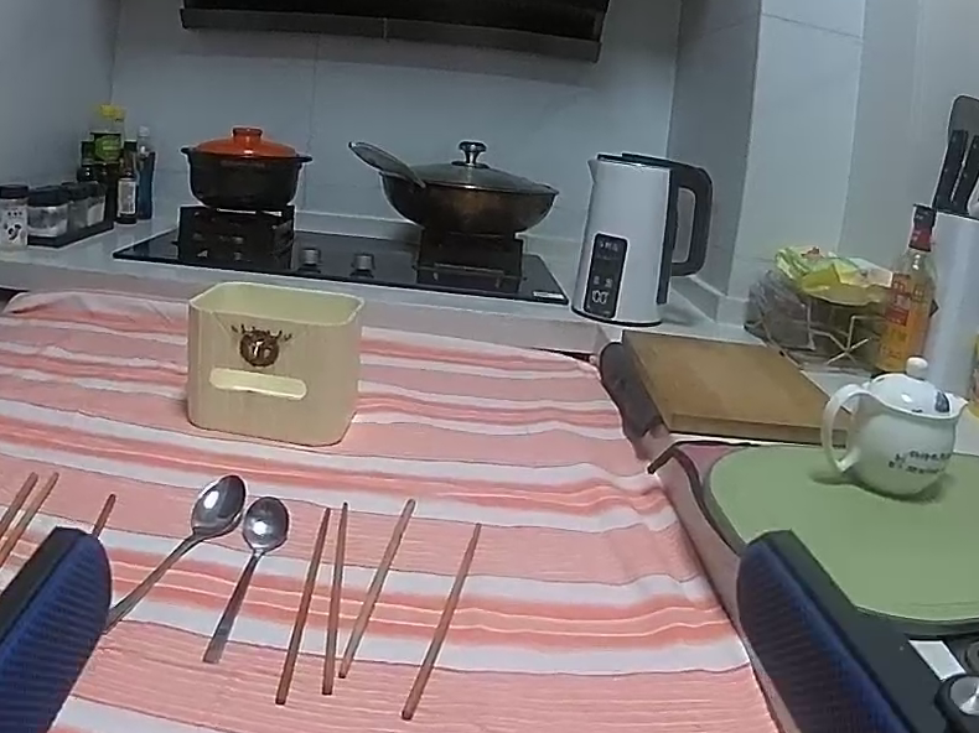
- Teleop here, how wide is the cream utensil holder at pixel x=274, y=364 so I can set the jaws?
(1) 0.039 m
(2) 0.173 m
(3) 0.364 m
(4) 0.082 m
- (2) 0.173 m
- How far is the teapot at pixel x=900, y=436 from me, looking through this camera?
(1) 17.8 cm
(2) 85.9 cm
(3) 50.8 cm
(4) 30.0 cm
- (3) 50.8 cm
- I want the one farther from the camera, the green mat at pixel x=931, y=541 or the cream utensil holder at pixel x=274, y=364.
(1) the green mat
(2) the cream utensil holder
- (2) the cream utensil holder
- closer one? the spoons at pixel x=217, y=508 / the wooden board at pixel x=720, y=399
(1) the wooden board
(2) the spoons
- (2) the spoons
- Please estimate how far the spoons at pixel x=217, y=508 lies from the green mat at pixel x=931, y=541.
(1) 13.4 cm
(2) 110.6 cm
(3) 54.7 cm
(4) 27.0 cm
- (3) 54.7 cm
